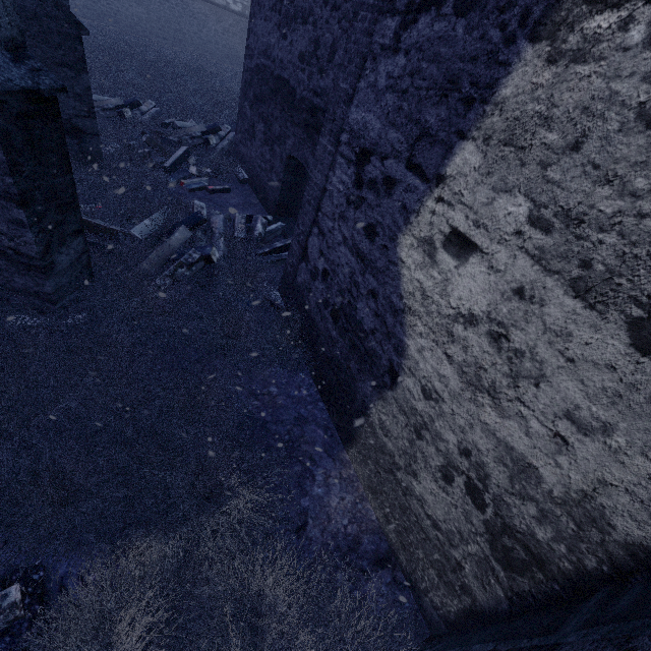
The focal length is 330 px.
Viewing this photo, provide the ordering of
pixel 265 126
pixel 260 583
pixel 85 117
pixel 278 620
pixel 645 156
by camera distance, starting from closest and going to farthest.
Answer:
pixel 645 156 < pixel 278 620 < pixel 260 583 < pixel 85 117 < pixel 265 126

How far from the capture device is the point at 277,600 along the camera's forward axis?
7.09 ft

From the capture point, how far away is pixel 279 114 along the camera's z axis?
616 centimetres

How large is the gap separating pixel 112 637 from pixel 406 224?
3260mm

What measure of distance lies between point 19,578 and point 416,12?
454cm

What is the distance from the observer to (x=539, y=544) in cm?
179

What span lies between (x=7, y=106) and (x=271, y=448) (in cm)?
329

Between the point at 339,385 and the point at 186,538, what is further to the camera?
the point at 339,385

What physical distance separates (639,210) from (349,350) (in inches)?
92.6

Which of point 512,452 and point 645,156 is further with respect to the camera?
point 512,452

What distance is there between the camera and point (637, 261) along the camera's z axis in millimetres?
1372

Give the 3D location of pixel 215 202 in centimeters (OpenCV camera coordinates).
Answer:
(-230, -255, 677)

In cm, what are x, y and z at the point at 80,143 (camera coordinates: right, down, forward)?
(-399, -296, 531)

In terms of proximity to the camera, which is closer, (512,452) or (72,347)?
(512,452)

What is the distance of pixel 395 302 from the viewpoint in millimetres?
2686

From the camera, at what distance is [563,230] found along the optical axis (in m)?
1.60

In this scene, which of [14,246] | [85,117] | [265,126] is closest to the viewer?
[14,246]

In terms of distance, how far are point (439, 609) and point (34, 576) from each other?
2765 mm

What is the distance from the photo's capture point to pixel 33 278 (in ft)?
10.1

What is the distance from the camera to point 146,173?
580 centimetres

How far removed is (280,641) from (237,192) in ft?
25.0

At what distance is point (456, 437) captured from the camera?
2230 mm

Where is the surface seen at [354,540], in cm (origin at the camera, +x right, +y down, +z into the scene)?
(26, 190, 287)
